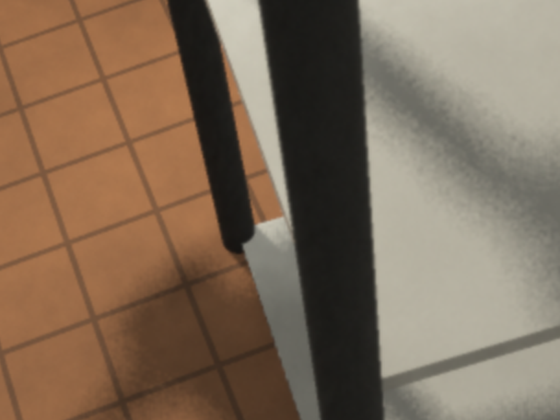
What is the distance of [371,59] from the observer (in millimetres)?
520

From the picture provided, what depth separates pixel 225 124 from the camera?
71.6 centimetres

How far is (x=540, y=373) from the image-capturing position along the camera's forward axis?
74.6 cm

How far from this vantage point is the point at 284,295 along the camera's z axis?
78.8cm

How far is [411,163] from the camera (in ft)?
1.61

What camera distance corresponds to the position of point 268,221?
81.7 centimetres
